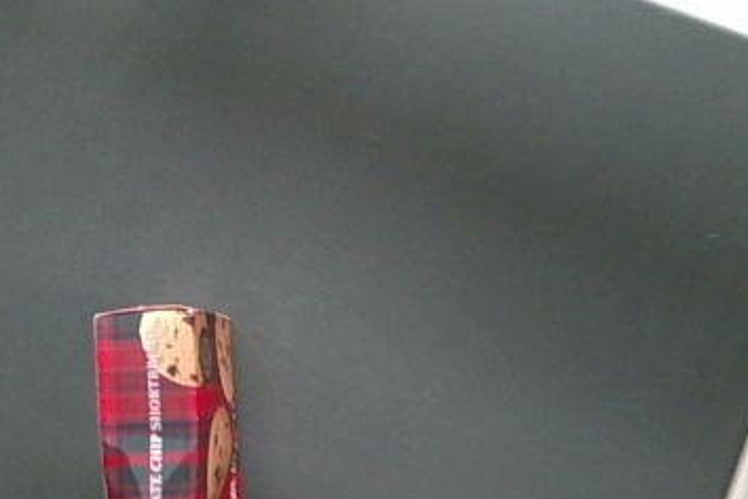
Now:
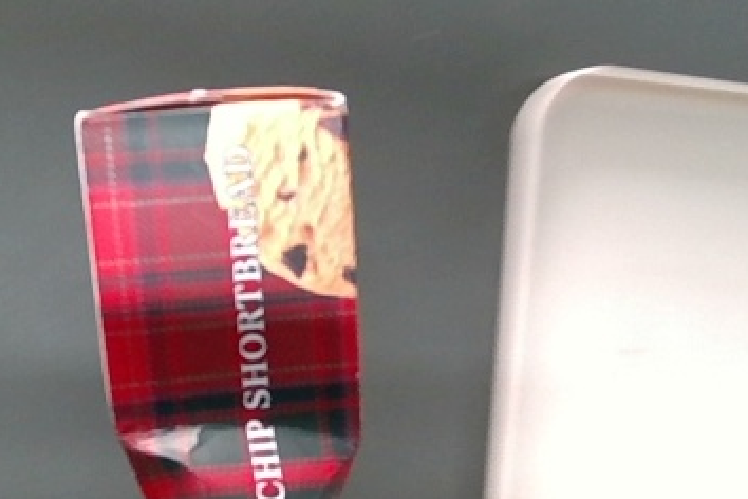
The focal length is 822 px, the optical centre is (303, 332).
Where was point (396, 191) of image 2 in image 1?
[645, 364]
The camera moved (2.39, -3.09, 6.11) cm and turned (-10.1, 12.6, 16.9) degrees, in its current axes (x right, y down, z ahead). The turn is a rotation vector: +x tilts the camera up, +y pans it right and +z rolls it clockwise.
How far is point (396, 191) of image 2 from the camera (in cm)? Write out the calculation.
In image 1: (645, 364)
Lens distortion: small
Corrected for the turn = (645, 364) rotated by (10.1, -12.6, -16.9) degrees = (428, 151)
Parallax in y = 151 − 191 = -40 px
Pixels from centre = 151 − 332 = -181 px
Depth = (focal length × move down − pixels from centre × move ahead) / parallax = (822 × (-3.09) − (-181) × 6.11) / (-40) = (-2539.98 − (-1105.91)) / (-40) = -1434.07 / (-40) = 35.9 cm
